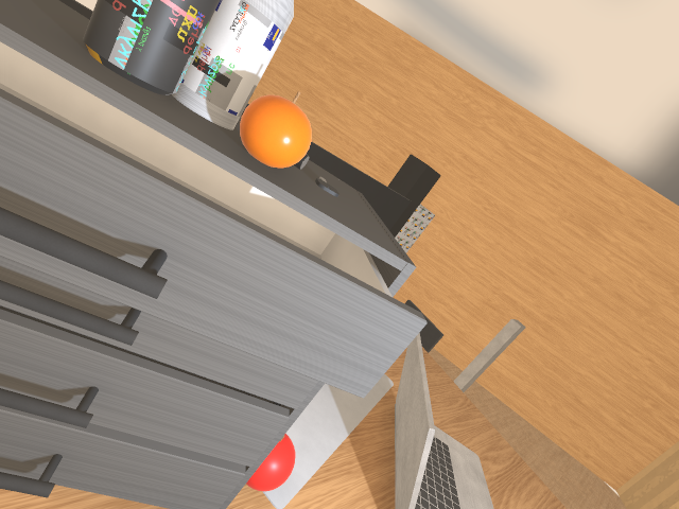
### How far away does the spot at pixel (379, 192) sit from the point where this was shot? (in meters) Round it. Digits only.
1.31

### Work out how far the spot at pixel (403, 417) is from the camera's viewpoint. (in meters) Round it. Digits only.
0.70

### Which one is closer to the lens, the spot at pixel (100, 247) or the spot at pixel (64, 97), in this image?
spot at pixel (100, 247)

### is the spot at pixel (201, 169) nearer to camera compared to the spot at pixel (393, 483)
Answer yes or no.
Yes

